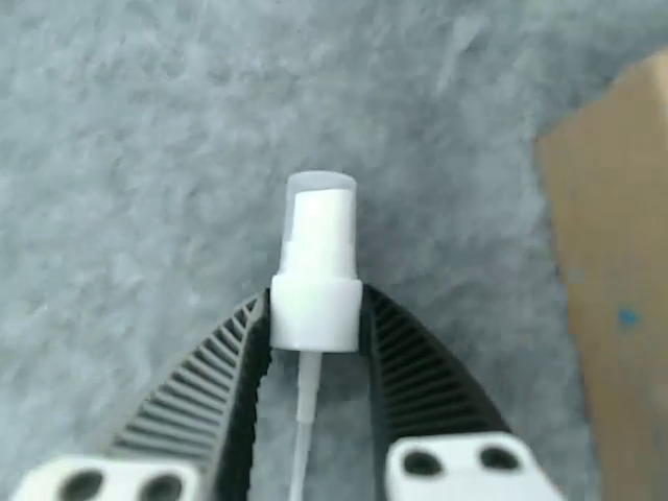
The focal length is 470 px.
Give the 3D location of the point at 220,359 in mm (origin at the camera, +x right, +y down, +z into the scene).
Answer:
(-24, 23, 102)

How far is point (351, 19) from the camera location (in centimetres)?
13.7

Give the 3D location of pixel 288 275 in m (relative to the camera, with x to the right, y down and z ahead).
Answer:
(-0.011, 0.005, 0.117)

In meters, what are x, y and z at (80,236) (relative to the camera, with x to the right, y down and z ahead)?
(-0.071, -0.005, 0.134)

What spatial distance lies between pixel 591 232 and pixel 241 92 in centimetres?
10.1

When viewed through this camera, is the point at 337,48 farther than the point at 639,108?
Yes

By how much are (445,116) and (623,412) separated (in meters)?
0.09

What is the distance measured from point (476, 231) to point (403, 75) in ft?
0.16

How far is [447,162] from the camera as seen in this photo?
0.13 meters

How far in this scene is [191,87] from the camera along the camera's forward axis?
0.447 ft

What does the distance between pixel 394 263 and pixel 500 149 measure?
0.04 metres

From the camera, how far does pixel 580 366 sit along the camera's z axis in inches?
5.07

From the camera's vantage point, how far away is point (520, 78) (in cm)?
13.5

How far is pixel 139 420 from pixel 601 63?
149mm

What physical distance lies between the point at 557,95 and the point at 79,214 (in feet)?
0.46

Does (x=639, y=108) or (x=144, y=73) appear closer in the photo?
(x=639, y=108)

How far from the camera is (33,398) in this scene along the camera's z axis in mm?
129

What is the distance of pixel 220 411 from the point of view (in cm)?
9.0

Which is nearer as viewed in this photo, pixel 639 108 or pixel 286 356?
pixel 639 108

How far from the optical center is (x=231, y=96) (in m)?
0.14

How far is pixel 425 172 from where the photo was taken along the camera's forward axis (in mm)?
134
